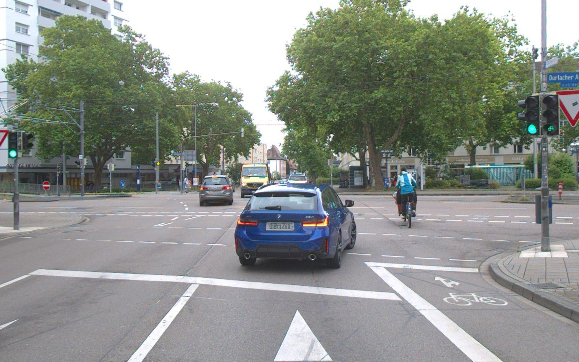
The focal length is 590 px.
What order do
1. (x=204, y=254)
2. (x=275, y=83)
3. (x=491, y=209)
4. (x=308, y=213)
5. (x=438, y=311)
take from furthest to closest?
(x=275, y=83) → (x=491, y=209) → (x=204, y=254) → (x=308, y=213) → (x=438, y=311)

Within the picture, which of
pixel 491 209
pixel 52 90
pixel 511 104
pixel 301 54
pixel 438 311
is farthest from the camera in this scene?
pixel 511 104

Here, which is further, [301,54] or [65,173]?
[65,173]

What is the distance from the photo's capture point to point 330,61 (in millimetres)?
53115

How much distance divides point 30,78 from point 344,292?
7457 centimetres

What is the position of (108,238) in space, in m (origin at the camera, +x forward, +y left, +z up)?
(15.93, 4.92, -1.50)

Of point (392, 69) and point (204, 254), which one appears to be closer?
point (204, 254)

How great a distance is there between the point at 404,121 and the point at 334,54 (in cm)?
1120

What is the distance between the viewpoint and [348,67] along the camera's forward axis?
52.0 m

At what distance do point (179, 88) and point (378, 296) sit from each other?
74.6m

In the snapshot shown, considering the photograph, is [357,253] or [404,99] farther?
[404,99]

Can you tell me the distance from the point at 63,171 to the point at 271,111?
106 feet

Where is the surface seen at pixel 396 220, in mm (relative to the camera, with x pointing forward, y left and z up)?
(19679, -3618, -1271)

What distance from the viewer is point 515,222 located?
1830cm

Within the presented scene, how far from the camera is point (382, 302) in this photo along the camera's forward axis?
738cm

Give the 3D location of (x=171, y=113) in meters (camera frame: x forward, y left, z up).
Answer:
(77.06, 15.45, 8.51)

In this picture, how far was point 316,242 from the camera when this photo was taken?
9.46 m

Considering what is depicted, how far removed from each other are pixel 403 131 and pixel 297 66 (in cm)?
1543

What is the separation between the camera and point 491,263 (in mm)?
10593

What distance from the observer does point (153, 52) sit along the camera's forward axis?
79.8 meters

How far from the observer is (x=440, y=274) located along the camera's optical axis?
975 cm

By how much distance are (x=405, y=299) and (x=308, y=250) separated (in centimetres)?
217

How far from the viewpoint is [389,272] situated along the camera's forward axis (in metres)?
9.90
